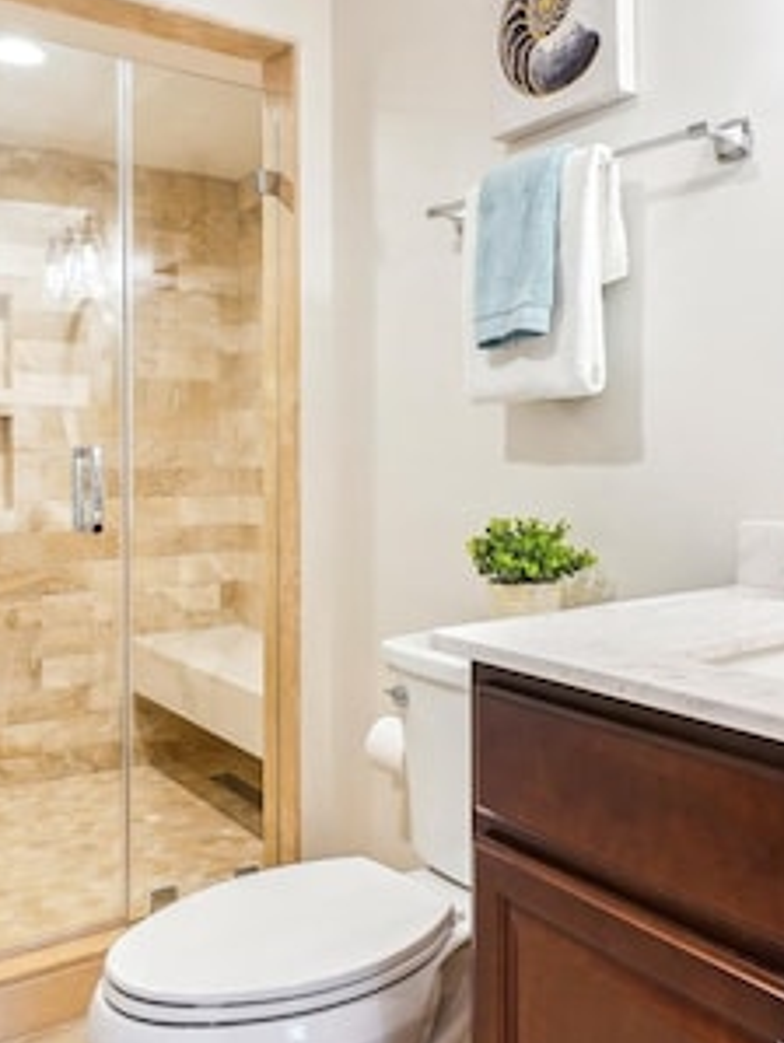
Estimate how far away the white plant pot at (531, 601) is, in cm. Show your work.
Edges: (490, 598), (565, 597)
Physical size ≈ 12.1 cm
Size in pixels = √((565 - 490)² + (598 - 597)²) = 75 px
Focal length ≈ 1050 px
Distance = focal length × physical size / size in pixels = 1050 × 12.1 / 75 = 169.4 cm
